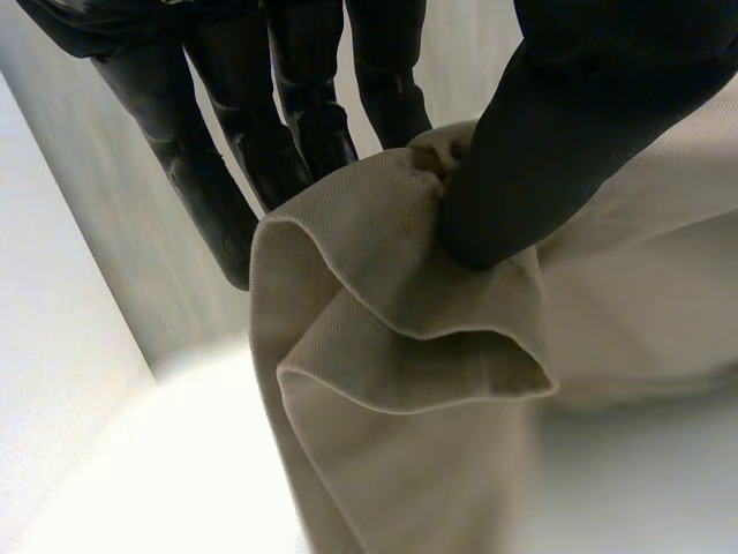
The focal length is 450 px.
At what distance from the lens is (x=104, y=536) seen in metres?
0.375

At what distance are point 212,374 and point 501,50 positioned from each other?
25.32 inches

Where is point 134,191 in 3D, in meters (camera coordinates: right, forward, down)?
(-0.361, 0.689, -0.138)

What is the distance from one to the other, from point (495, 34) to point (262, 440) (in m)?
0.654

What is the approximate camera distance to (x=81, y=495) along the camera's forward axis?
0.441 metres

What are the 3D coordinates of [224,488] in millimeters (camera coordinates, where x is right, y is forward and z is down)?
(-125, 387, 179)

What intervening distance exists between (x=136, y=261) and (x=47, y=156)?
193 millimetres

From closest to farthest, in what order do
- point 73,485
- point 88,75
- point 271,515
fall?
point 271,515
point 73,485
point 88,75

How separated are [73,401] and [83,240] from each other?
0.872ft

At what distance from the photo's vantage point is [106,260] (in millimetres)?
713

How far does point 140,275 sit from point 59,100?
27.3cm

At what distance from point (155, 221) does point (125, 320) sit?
0.169 meters

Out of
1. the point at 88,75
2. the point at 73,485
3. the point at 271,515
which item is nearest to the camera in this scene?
the point at 271,515

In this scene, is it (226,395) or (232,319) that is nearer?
(226,395)

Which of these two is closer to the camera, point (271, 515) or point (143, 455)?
point (271, 515)

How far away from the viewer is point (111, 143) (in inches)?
26.28

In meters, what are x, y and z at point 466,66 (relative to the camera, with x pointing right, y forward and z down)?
(0.148, 0.692, -0.330)

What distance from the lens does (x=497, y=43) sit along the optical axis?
0.687 meters

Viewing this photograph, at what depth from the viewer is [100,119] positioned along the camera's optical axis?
0.657 m

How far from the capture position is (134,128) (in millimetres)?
663

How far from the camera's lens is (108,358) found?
65.0 cm

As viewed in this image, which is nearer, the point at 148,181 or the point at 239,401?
the point at 239,401

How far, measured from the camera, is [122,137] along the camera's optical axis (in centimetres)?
66.6
